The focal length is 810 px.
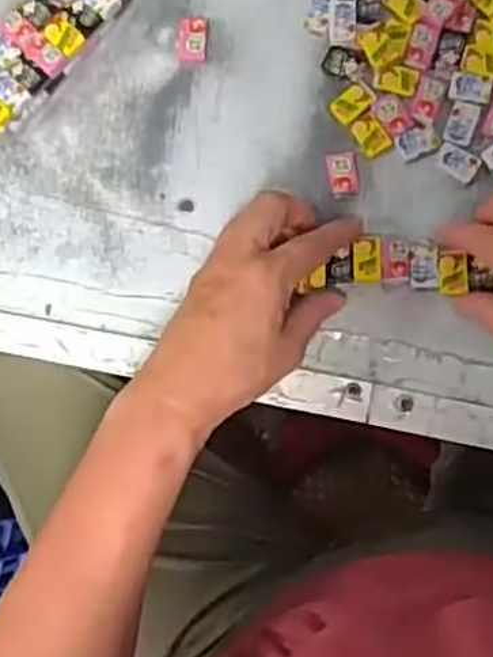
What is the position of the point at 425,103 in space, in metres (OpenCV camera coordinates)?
(0.111, -0.139, 0.495)

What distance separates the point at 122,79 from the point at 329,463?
33.4 cm

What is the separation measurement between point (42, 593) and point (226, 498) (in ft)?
0.562

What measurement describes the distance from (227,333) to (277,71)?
0.192m

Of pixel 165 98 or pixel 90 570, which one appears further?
pixel 165 98

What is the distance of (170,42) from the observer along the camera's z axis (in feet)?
1.744

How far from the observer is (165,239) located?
0.520m

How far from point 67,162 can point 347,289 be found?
0.202 m

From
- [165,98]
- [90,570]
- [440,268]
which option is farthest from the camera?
[165,98]

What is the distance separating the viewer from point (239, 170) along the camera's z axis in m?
0.518

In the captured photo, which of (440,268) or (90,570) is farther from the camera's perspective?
(440,268)

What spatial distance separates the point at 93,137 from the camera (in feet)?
1.742

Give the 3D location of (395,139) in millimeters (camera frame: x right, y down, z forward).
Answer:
(92, -117, 496)

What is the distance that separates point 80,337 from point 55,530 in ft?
0.487

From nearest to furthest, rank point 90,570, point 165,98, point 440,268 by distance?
point 90,570 → point 440,268 → point 165,98

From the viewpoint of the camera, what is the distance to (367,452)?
656 mm

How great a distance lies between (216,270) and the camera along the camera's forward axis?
447 millimetres

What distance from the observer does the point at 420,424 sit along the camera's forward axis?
482mm

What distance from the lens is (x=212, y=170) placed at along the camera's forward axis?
0.521m

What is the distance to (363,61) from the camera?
0.501m

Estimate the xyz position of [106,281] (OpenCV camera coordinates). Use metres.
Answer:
(-0.090, -0.030, 0.523)

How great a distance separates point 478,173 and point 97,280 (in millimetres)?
248
